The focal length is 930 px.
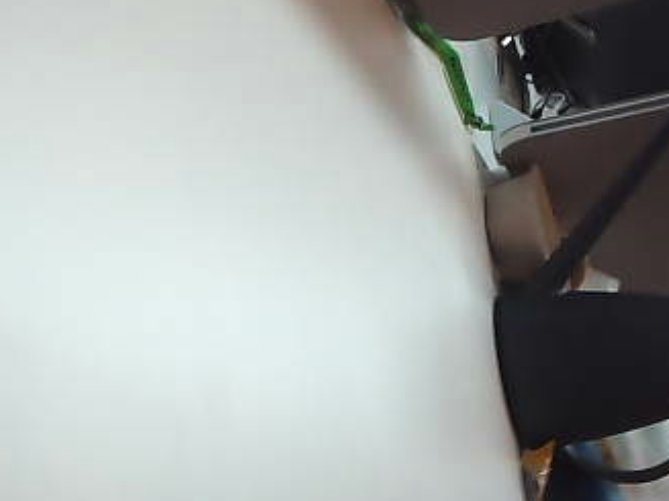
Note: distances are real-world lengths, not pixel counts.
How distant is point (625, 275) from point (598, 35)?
0.305 meters

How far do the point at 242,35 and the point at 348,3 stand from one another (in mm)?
200

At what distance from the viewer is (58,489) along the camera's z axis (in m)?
0.233

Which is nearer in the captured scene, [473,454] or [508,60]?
[473,454]

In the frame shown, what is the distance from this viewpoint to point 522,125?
0.938 metres

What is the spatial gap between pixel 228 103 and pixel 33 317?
0.559 ft

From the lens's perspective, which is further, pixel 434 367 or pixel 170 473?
pixel 434 367

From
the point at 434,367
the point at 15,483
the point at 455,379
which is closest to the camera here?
the point at 15,483

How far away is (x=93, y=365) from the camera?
258mm

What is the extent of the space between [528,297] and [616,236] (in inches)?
11.08

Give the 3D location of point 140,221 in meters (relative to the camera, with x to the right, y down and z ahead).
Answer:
(-0.063, -0.009, 0.297)

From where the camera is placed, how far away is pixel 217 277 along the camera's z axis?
1.131ft

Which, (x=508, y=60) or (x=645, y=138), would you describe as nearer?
(x=645, y=138)

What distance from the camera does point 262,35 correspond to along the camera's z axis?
1.436ft

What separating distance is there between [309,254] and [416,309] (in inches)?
7.30

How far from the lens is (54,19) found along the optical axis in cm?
27.2

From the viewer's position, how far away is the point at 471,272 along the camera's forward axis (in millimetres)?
815

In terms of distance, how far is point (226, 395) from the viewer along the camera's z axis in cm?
33.3

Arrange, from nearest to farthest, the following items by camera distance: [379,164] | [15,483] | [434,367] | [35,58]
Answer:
1. [15,483]
2. [35,58]
3. [379,164]
4. [434,367]

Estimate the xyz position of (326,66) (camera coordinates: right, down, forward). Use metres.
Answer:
(-0.005, -0.103, 0.522)

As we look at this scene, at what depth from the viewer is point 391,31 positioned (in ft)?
2.280

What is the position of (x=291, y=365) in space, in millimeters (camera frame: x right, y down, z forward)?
(-18, 49, 398)

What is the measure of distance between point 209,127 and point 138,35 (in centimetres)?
5.4
